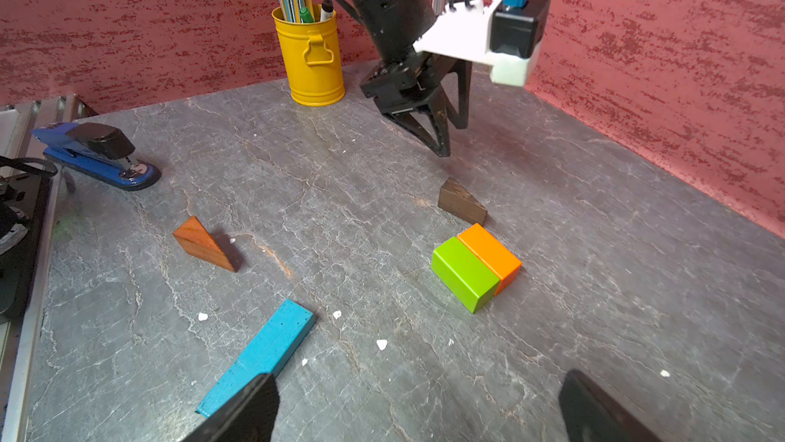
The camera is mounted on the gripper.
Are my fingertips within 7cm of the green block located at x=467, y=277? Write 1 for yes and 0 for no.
0

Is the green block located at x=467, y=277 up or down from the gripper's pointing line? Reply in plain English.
Move down.

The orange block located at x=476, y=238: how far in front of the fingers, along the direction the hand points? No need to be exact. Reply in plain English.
19cm more.

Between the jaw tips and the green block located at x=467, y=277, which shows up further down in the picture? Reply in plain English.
The jaw tips are further down in the picture.

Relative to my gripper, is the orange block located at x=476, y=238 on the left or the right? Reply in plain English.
Looks like right.

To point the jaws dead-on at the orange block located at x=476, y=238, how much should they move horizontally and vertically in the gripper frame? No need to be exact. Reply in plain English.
It's 6cm right and 5cm down.

